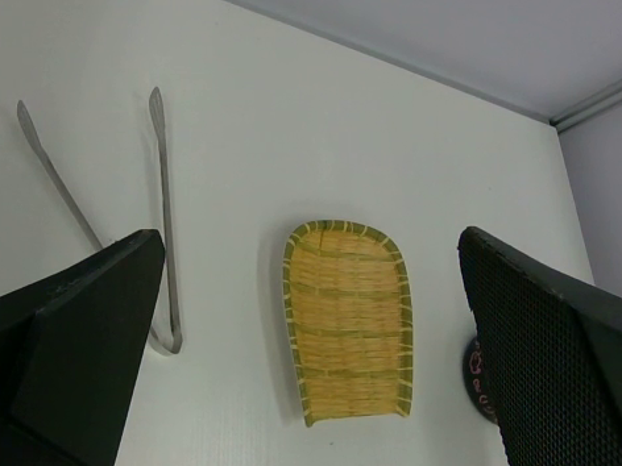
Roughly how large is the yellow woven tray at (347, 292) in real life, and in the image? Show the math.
True size ≈ 20.8 cm
Opposite edges: (338, 220), (360, 415)
Size in pixels = √((360 − 338)² + (415 − 220)²) = 196 px
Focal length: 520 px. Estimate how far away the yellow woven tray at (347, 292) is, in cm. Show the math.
Depth = focal length × true size ÷ size in pixels = 520 × 20.8 ÷ 196 = 55.2 cm
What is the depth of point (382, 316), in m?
0.596
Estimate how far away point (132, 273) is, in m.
0.126
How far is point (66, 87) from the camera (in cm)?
53.3
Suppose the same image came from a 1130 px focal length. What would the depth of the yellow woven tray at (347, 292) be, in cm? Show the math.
Depth = focal length × true size ÷ size in pixels = 1130 × 20.8 ÷ 196 = 119.9 cm
